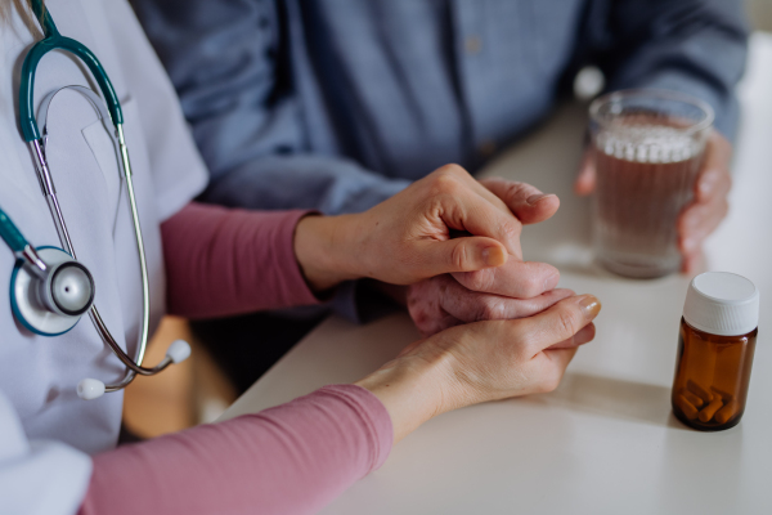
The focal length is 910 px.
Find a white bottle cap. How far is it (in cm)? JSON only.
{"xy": [722, 304], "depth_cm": 45.6}
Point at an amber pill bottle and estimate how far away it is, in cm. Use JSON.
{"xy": [716, 350], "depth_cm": 47.3}
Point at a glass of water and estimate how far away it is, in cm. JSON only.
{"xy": [645, 177], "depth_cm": 60.5}
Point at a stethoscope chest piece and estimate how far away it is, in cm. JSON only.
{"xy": [50, 294], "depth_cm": 45.8}
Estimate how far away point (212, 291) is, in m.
0.644
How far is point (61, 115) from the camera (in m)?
0.515
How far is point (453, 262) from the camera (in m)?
0.519
